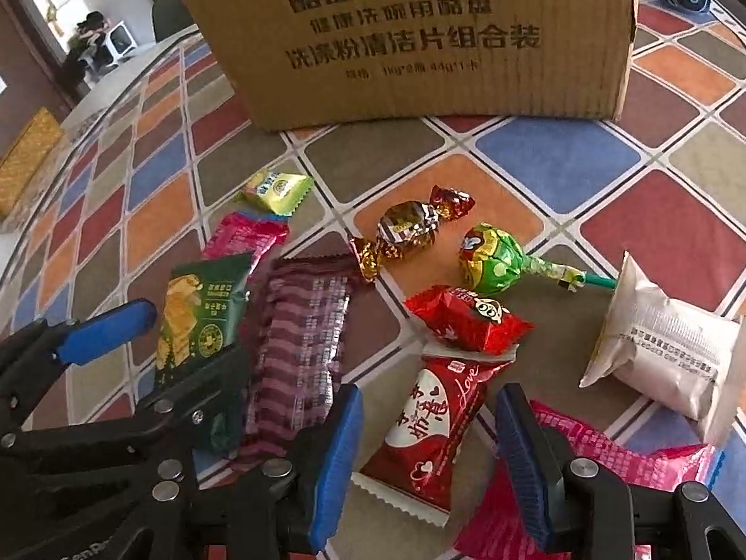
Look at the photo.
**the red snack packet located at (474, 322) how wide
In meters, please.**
0.02 meters

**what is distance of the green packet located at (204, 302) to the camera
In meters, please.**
0.15 meters

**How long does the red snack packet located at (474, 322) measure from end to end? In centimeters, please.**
4 centimeters

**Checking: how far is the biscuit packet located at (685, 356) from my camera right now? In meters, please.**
0.10 meters

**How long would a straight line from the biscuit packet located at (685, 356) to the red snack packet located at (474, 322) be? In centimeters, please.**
7 centimeters

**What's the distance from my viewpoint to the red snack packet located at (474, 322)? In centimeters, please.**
13 centimeters

